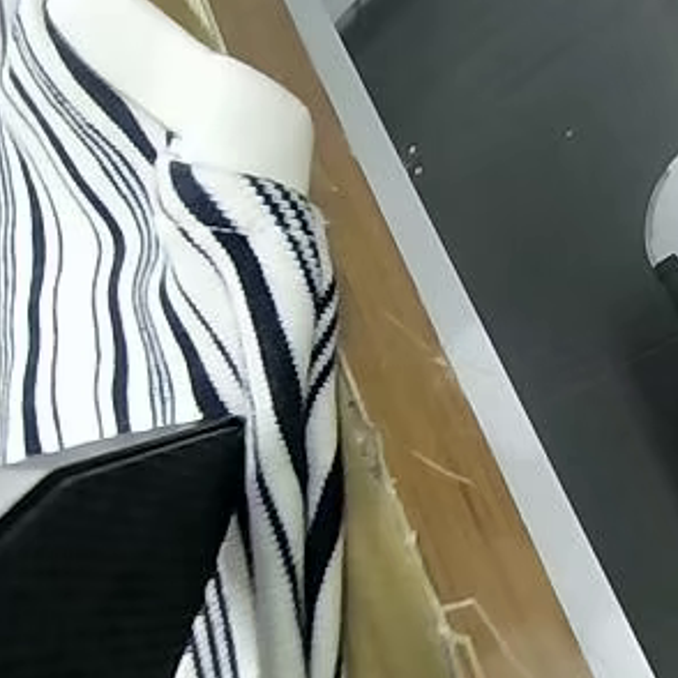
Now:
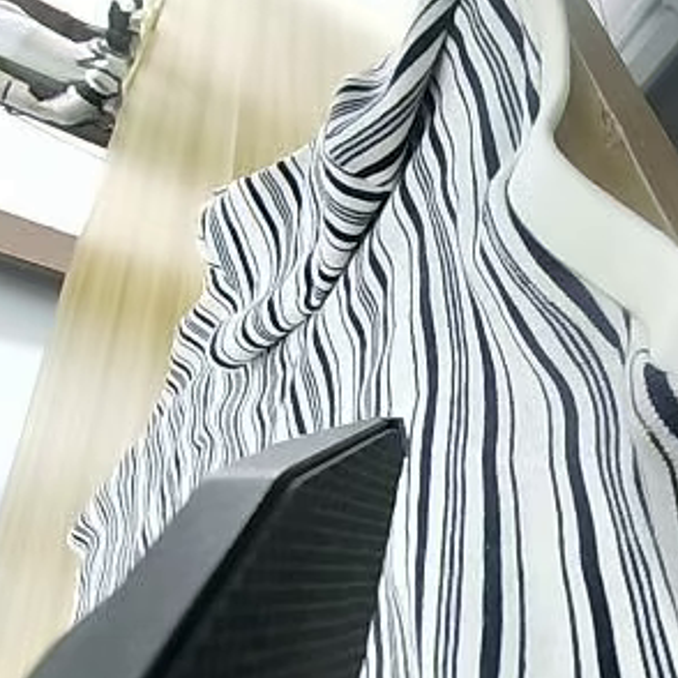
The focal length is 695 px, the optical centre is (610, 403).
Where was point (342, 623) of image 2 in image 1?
on the gripper
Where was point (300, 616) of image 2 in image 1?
on the gripper
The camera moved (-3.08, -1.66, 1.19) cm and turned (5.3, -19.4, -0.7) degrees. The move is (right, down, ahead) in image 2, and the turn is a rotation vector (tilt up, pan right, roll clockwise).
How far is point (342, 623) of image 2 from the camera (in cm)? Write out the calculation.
Same point in image 1: it moves with the camera, so can't triangulate
Estimated depth ≈ 8.2 cm
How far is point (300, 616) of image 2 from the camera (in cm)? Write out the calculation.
Same point in image 1: it moves with the camera, so can't triangulate
Estimated depth ≈ 7.2 cm
